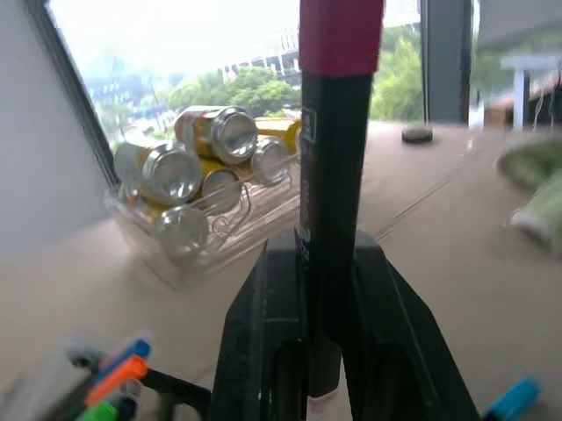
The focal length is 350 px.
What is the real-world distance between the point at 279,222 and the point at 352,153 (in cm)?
34.7

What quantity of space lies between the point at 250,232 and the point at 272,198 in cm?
5.0

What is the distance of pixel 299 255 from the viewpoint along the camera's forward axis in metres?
0.076

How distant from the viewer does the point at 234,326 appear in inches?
2.47

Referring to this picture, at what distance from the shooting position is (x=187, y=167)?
33.0 centimetres

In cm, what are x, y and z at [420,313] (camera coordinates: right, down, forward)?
(2.5, 1.8, 6.4)

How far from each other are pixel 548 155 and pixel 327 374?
1.188ft

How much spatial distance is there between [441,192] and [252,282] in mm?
392

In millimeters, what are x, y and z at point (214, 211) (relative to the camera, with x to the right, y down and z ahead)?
(-70, -4, 368)

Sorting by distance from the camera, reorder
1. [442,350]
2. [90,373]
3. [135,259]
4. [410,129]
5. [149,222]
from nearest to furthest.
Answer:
[442,350], [90,373], [149,222], [135,259], [410,129]

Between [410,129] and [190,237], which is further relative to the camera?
[410,129]

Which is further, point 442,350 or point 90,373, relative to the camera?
point 90,373

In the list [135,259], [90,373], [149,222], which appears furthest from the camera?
[135,259]

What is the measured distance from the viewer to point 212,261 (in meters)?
0.367

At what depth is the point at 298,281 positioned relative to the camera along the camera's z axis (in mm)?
69

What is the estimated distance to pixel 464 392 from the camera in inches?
2.21

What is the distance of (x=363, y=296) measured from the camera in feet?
0.213

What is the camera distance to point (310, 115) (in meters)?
0.062

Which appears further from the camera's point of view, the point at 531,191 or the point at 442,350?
the point at 531,191

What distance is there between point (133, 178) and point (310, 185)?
30.7 centimetres

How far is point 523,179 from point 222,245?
32.5cm

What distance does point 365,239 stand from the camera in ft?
0.261

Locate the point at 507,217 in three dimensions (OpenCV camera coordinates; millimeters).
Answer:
(224, 1, 343)
